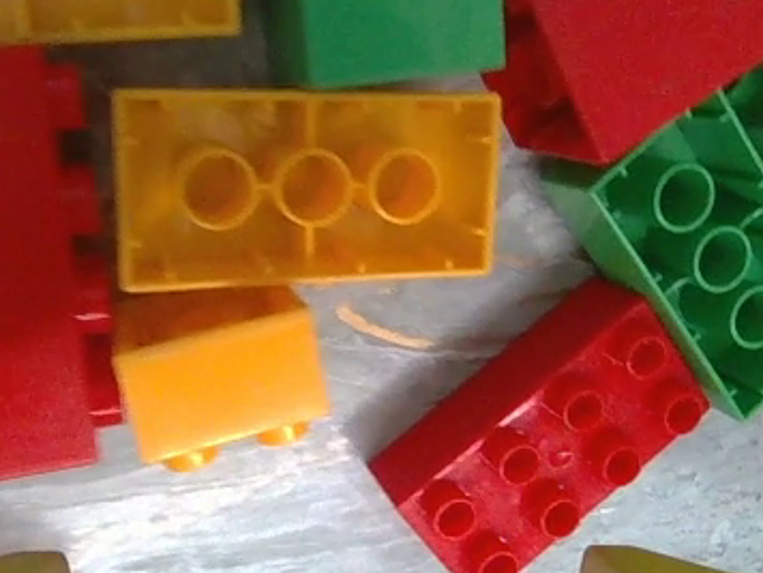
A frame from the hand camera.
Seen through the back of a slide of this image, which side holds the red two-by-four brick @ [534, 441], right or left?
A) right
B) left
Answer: B
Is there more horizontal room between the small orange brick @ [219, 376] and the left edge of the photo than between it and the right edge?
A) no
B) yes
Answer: A
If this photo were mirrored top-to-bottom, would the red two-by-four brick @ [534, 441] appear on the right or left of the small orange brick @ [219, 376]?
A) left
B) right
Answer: B
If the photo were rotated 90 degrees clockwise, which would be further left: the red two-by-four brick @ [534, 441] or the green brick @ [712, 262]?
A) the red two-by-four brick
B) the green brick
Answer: A
